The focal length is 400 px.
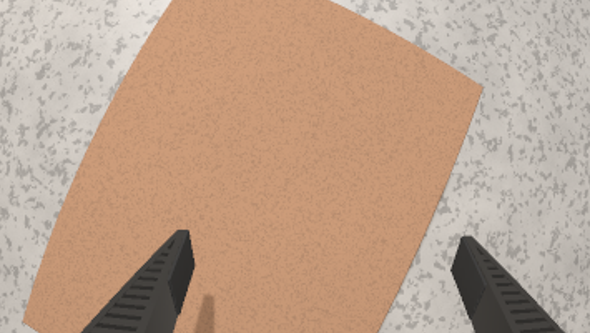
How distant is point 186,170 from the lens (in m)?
0.182

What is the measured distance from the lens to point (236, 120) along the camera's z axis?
7.36 inches

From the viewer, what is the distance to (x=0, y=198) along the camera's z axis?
0.239 meters

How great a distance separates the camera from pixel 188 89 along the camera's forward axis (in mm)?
187

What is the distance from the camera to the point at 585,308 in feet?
0.879

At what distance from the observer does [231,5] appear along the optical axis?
194mm

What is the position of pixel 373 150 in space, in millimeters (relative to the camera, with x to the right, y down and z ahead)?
(38, -8, 191)

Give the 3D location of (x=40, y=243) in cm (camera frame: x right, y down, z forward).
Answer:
(-18.1, 5.0, 23.8)

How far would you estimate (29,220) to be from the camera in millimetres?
239

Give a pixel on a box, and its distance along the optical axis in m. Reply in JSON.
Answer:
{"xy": [260, 168], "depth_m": 0.185}

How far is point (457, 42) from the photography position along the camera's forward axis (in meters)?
0.283

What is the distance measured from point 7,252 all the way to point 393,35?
29.6 centimetres
